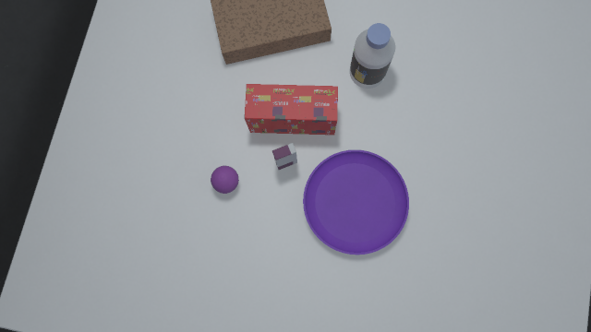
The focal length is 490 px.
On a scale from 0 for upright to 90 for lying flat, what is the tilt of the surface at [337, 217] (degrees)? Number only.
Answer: 90
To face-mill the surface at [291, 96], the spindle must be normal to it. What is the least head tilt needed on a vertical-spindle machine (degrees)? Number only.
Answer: 0
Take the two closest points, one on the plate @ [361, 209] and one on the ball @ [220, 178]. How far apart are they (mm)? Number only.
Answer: 94
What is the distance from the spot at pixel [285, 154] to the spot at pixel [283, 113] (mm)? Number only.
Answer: 55
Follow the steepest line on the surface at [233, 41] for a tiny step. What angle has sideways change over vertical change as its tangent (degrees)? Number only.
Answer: 90
